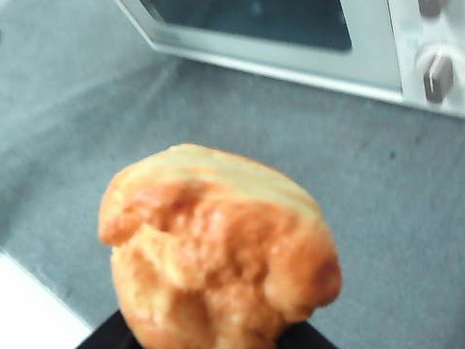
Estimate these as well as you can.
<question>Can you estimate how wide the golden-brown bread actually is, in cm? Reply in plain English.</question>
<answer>Maybe 4.7 cm.</answer>
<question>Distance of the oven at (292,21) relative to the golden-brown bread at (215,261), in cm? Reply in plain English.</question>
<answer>I get 30.2 cm.</answer>
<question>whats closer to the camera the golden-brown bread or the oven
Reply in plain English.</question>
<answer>It looks like the golden-brown bread is nearer.</answer>
